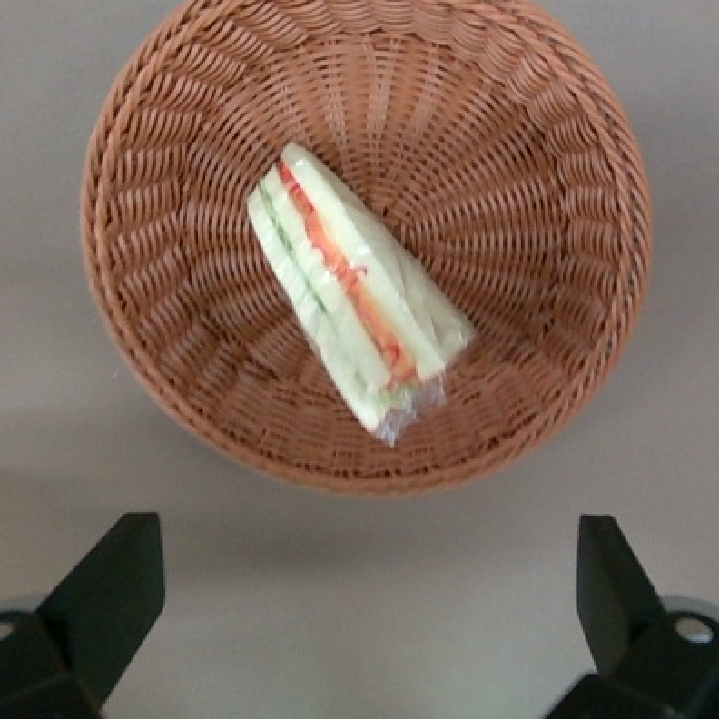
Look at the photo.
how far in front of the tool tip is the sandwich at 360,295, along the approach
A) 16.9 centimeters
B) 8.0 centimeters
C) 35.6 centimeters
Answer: A) 16.9 centimeters
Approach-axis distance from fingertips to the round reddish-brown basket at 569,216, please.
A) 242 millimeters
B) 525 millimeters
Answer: A) 242 millimeters
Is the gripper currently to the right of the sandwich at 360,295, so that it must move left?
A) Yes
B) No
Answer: A) Yes
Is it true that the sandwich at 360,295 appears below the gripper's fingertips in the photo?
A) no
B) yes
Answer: A) no
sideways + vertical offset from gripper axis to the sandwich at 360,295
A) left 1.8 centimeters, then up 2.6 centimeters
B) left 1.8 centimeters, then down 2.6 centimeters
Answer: A) left 1.8 centimeters, then up 2.6 centimeters
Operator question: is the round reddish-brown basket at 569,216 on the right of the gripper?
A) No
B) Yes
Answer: B) Yes
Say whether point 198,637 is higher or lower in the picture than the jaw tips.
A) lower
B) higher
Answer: A) lower
